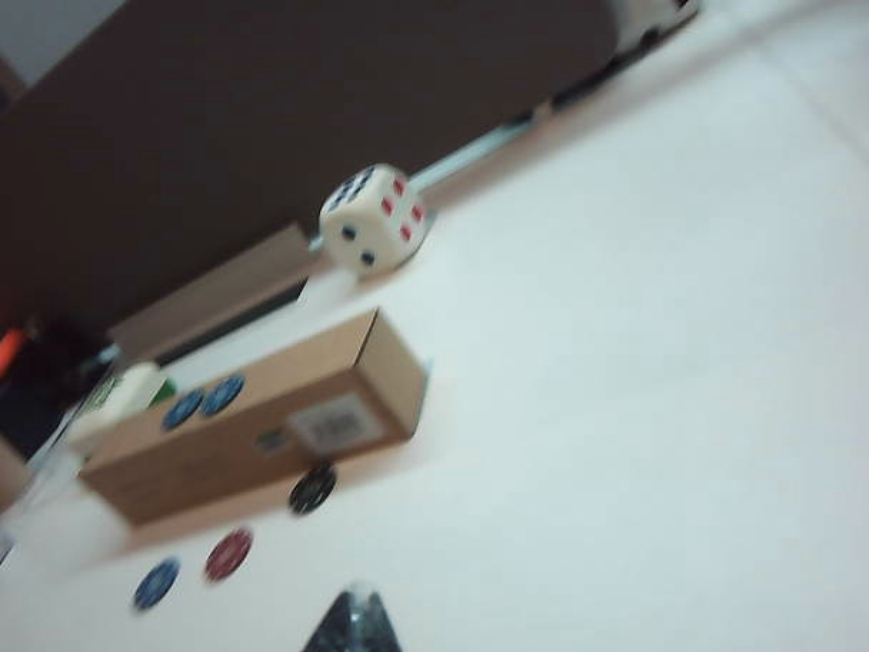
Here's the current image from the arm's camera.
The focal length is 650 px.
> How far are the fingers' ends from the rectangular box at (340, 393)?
12.7 inches
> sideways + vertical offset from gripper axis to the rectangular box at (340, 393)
left: 1.9 inches; down: 6.5 inches
